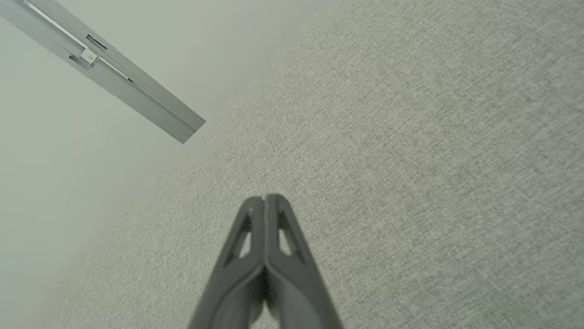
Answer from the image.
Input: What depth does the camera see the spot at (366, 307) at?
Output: 173 mm
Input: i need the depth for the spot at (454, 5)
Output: 248 mm
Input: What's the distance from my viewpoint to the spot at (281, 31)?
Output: 696 mm
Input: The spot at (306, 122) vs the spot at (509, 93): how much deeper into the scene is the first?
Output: 91 mm
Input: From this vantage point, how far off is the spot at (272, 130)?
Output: 305 mm
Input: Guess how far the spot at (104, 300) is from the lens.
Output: 333 mm
